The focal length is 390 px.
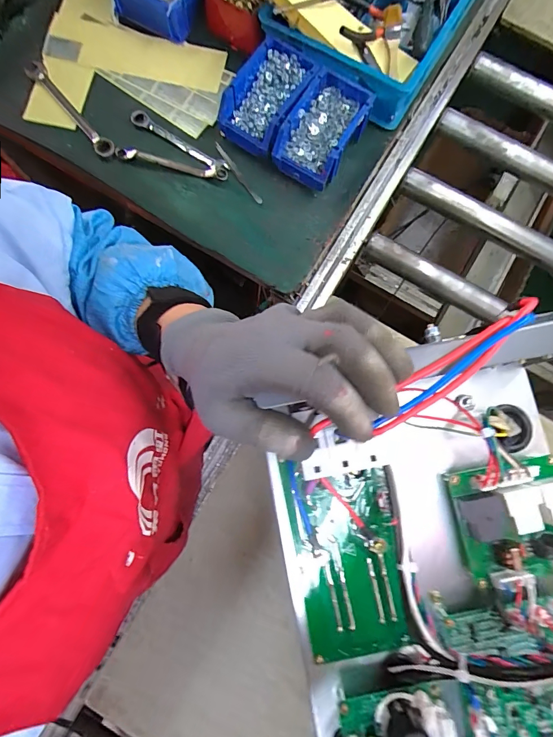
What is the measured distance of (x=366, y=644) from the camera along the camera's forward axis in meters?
0.319

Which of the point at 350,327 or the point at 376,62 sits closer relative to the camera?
the point at 350,327

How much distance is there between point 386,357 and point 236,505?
0.458 meters

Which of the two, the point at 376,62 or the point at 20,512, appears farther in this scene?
the point at 376,62

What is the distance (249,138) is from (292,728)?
870 millimetres

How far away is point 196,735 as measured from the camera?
0.540 meters

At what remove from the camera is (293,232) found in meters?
0.638

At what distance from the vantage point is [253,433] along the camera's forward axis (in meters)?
0.220

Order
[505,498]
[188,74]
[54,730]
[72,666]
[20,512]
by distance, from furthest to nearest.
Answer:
[188,74], [54,730], [505,498], [72,666], [20,512]

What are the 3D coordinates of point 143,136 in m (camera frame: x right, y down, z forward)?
(-0.223, -0.389, 0.650)

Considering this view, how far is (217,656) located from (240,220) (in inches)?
26.38

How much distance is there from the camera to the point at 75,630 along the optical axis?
0.742 ft

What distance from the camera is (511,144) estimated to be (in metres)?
0.699

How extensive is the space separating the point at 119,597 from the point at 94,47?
0.876 meters

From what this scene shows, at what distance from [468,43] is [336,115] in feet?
1.119

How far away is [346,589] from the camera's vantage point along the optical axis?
1.069ft

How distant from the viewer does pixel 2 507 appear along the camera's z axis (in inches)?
7.60

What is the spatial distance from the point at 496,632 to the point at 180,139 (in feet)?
2.501

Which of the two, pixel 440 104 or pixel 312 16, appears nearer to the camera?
pixel 312 16

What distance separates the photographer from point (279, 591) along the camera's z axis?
0.560m

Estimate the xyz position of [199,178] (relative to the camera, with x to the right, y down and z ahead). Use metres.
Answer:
(-0.127, -0.314, 0.638)

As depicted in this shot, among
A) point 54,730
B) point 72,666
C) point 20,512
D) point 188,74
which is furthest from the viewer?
point 188,74

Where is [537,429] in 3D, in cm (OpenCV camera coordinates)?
(23.3, 5.4, 34.5)
